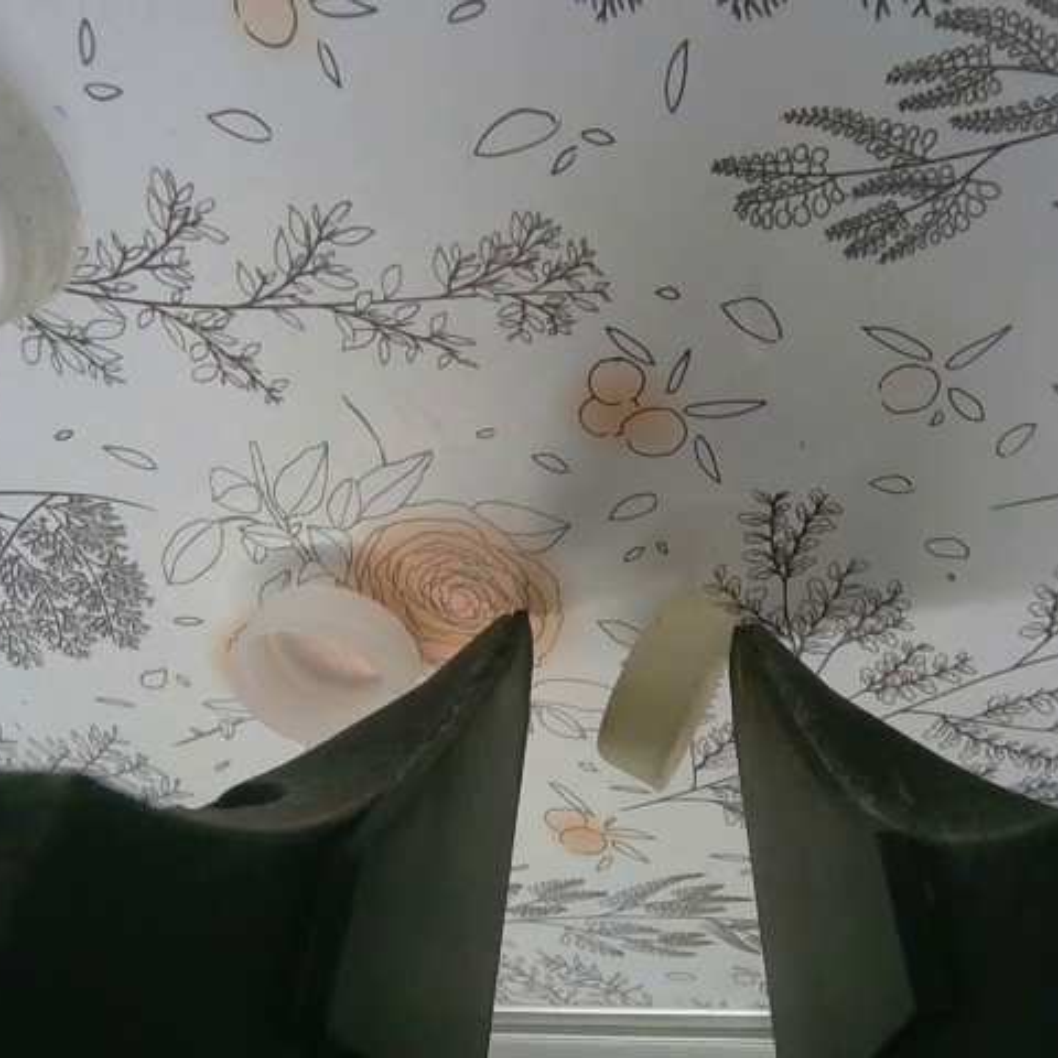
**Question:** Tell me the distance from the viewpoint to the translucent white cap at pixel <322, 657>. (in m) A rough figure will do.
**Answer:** 0.16 metres

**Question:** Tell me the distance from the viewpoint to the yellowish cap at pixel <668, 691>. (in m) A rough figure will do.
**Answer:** 0.14 metres

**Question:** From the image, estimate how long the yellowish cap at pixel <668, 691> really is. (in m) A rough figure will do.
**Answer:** 0.03 metres

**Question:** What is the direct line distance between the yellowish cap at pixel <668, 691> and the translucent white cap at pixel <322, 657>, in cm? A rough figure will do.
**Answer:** 7 centimetres

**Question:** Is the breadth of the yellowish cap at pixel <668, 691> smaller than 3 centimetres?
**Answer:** Yes

